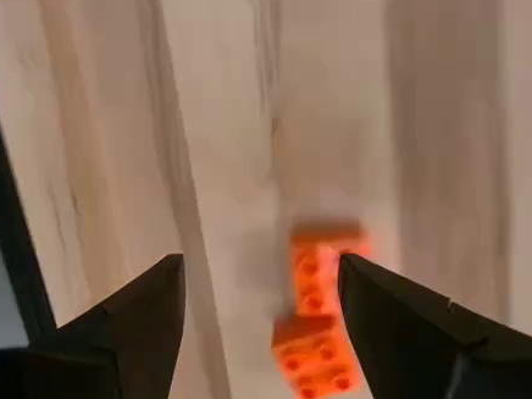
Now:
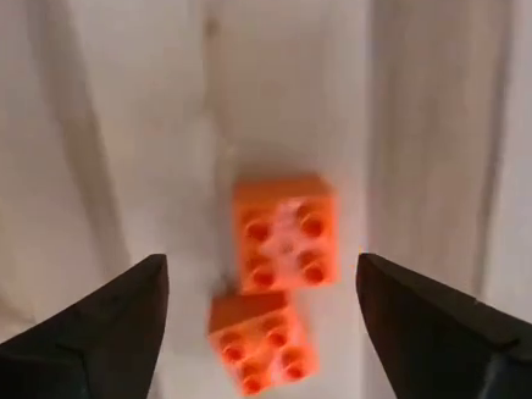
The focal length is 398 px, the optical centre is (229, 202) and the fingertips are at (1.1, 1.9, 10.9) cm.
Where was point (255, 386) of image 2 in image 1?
[310, 393]
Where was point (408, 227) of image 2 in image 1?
[437, 268]
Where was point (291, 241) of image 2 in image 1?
[335, 274]
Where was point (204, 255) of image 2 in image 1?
[269, 288]
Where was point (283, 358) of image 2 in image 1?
[331, 370]
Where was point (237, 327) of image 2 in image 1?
[294, 343]
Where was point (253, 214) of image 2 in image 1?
[305, 253]
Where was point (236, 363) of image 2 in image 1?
[293, 373]
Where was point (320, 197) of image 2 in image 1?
[359, 241]
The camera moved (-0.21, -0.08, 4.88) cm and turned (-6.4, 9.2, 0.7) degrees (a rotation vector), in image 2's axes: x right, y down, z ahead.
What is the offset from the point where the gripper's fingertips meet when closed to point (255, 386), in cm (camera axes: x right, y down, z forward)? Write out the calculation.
In image 1: (310, 393)
Lens distortion: small
With the camera's turn undone = (310, 393) rotated by (6.4, -9.2, -0.7) degrees = (245, 337)
Shift in y = 337 - 386 = -49 px
Pixels from centre = 337 - 202 = 135 px
Depth = (focal length · move down - pixels from centre · move ahead) / shift = (398 · (-0.08) - 135 · 4.88) / (-49) = (-31.84 - 658.8) / (-49) = -690.64 / (-49) = 14.1 cm
Right of the camera = (x - centre x) · depth / focal length = (255 - 229) · 14.1 / 398 = 0.9 cm
Down from the camera = (y - centre y) · depth / focal length = (386 - 202) · 14.1 / 398 = 6.5 cm
Offset = (right, down, depth) - fingertips = (0.9, 6.5, 14.1) - (1.1, 1.9, 10.9) = (-0.2, 4.6, 3.2) cm
Would the fingertips close on that exact spot? no
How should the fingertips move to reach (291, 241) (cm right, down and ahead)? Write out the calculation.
In image 1: (335, 274)
Lens distortion: small
With the camera's turn undone = (335, 274) rotated by (6.4, -9.2, -0.7) degrees = (268, 226)
Shift in x = 268 - 291 = -23 px
Pixels from centre = 268 - 229 = 39 px
Depth = (focal length · move right - pixels from centre · move ahead) / shift = (398 · (-0.21) - 39 · 4.88) / (-23) = (-83.58 - 190.32) / (-23) = -273.9 / (-23) = 11.9 cm
Right of the camera = (x - centre x) · depth / focal length = (291 - 229) · 11.9 / 398 = 1.9 cm
Down from the camera = (y - centre y) · depth / focal length = (241 - 202) · 11.9 / 398 = 1.2 cm
Offset = (right, down, depth) - fingertips = (1.9, 1.2, 11.9) - (1.1, 1.9, 10.9) = (0.8, -0.7, 1.0) cm
Would the fingertips close on that exact spot? maybe
